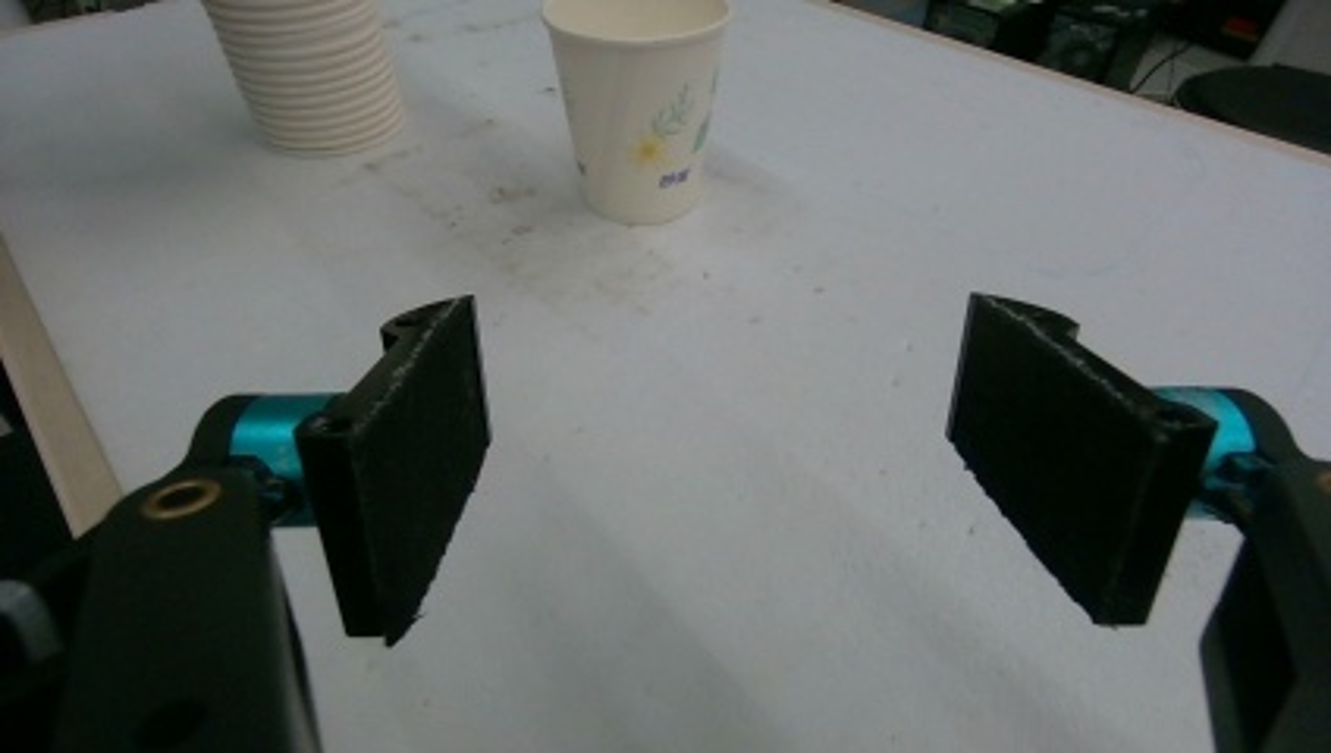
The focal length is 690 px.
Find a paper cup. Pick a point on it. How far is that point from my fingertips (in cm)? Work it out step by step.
Where the fingertips would meet: at (718, 415), depth ≈ 11.2 cm
Paper cup: at (635, 45), depth ≈ 23.6 cm
Ahead = object depth − fingertip depth = 23.6 − 11.2 = 12.4 cm
Right of the fingertips ≈ -1.9 cm
Down from the fingertips ≈ -12.1 cm
Total distance = √(ahead² + right² + down²) = √(12.4² + (-1.9)² + (-12.1)²) = 17.4 cm
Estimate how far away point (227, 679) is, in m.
0.05
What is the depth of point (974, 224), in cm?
30.2
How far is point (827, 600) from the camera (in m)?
0.18
